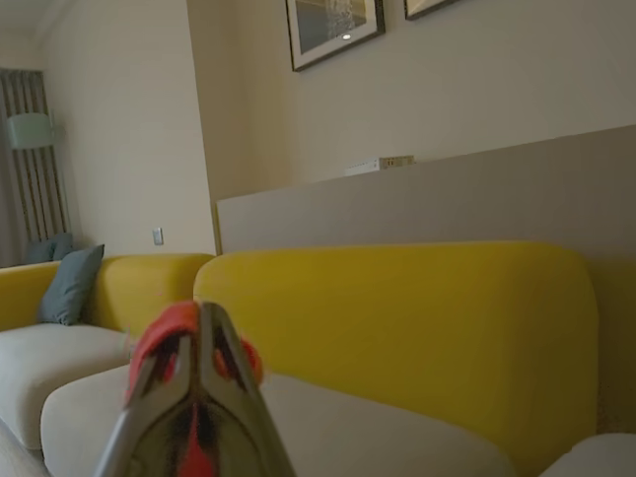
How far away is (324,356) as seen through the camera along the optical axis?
1.235m

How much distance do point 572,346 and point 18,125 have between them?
3.136 metres

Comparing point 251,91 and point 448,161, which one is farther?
point 251,91

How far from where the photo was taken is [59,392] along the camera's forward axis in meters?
1.274

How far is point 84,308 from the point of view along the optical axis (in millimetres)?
2090

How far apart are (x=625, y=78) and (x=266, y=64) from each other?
1173 mm

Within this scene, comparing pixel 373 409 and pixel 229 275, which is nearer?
pixel 373 409

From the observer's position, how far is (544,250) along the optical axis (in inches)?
40.68

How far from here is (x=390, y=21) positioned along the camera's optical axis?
1608 millimetres

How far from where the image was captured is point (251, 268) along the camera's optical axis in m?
1.448

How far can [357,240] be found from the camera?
1.458 m

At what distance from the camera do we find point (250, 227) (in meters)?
1.746

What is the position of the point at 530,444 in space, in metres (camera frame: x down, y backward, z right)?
(0.360, -0.958, 0.358)

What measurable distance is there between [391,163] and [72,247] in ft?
7.220

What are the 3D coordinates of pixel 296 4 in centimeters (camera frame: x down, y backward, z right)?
(-86.8, -184.2, -8.0)

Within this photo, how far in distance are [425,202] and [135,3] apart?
1.692 meters

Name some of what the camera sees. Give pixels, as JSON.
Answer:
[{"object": "red garment", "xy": [172, 317]}]
